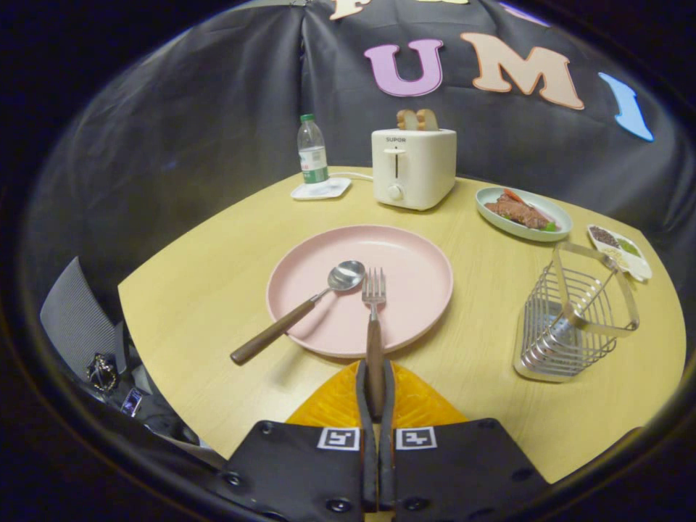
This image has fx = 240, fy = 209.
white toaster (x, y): (x=412, y=169)
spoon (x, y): (x=296, y=312)
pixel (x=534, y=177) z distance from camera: 49.2cm
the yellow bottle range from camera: not in this picture
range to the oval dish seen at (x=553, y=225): 28.6cm
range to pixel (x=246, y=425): 14.4cm
